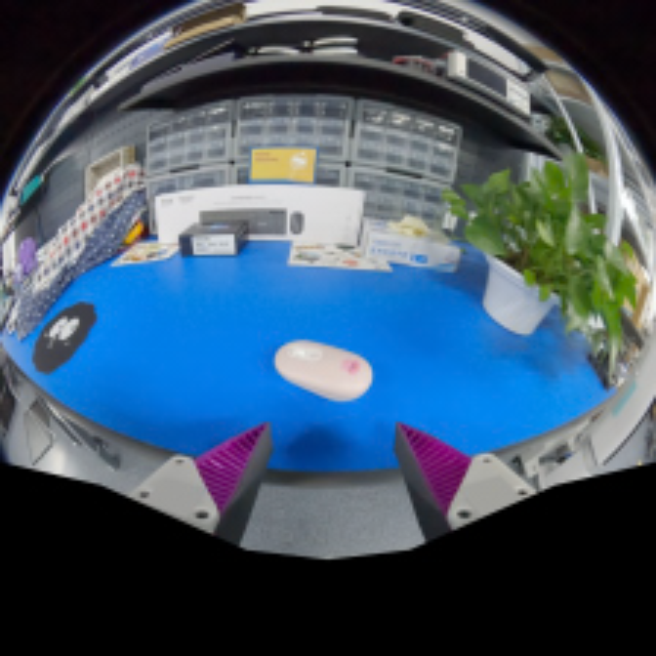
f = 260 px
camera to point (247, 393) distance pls approximately 9.6 in
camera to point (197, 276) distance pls approximately 16.9 in
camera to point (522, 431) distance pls approximately 8.5 in
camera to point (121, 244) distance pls approximately 20.4 in
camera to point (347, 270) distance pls approximately 19.3 in
